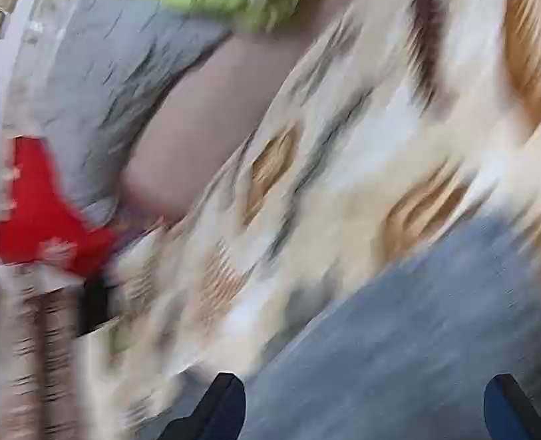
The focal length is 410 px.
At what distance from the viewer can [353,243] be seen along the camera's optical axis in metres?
0.316

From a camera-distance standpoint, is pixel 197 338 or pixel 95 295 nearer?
pixel 197 338

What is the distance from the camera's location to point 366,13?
1.603 ft

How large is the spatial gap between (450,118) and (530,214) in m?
0.116

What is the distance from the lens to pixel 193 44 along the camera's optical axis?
652 millimetres

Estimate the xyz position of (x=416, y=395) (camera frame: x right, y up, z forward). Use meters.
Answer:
(0.078, -0.096, 0.198)

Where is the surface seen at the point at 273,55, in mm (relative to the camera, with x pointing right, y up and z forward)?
(-4, 273, 646)

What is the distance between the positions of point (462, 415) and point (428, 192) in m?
0.156

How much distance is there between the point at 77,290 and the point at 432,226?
3.538 feet

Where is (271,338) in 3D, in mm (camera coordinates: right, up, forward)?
(-1, -109, 371)

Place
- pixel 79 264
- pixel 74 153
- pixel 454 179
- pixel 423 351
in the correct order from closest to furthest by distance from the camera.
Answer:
pixel 423 351, pixel 454 179, pixel 74 153, pixel 79 264

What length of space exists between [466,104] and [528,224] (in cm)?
12.2

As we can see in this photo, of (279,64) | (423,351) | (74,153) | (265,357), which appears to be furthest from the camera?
(74,153)

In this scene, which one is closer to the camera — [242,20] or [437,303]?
[437,303]

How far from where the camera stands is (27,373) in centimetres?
76.9

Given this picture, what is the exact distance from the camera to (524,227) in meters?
0.194

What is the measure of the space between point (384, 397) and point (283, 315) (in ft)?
0.524

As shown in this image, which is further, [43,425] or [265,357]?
[43,425]

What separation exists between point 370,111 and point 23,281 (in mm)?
1008

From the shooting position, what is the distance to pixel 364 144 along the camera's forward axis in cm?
36.1

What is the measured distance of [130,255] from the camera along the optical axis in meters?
0.965

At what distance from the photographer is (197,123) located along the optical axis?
2.466 feet

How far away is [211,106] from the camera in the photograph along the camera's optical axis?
0.725m
